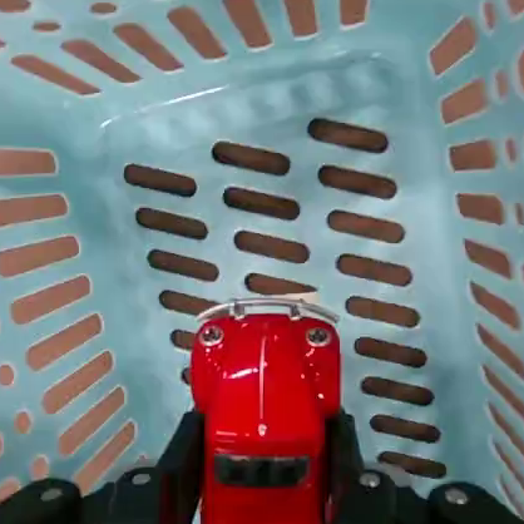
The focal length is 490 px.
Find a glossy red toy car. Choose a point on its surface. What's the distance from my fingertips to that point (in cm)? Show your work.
Where the fingertips would meet: pixel (271, 438), depth ~ 15.6 cm
Glossy red toy car: pixel (265, 367), depth ~ 13.8 cm
Forward = object depth - fingertip depth = 13.8 - 15.6 = -1.8 cm
Right of the fingertips ~ -0.1 cm
Down from the fingertips ~ -2.6 cm
Distance = sqrt(forward**2 + right**2 + down**2) = sqrt((-1.8)**2 + (-0.1)**2 + (-2.6)**2) = 3.2 cm
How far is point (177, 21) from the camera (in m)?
0.163
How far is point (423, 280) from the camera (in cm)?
23.9
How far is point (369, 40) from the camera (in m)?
0.203
